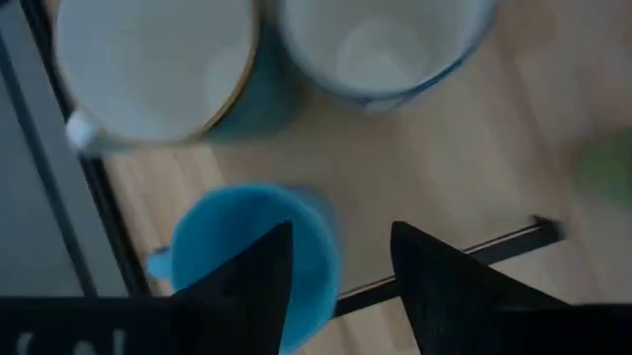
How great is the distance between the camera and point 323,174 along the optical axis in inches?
15.07

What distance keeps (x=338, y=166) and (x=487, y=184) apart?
0.541 ft

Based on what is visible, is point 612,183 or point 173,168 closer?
point 612,183

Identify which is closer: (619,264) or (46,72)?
(619,264)

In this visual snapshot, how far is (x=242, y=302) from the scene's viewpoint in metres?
0.06

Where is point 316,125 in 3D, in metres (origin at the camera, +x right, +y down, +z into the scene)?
(0.001, -0.061, 0.381)

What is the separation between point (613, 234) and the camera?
0.34 m

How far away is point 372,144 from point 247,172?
6.09 inches

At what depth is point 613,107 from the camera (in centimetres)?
33.1

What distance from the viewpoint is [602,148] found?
0.33m

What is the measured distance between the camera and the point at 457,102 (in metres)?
0.35

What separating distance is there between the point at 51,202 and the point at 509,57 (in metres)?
0.60

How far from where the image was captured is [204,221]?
16.4cm

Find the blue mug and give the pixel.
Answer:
(227,231)

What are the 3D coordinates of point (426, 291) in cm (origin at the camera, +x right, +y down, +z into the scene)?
(2.7, 2.8, 8.0)

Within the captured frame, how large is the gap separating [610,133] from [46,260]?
704 millimetres

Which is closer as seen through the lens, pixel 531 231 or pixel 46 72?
pixel 531 231

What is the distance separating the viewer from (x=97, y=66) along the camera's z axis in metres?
0.13
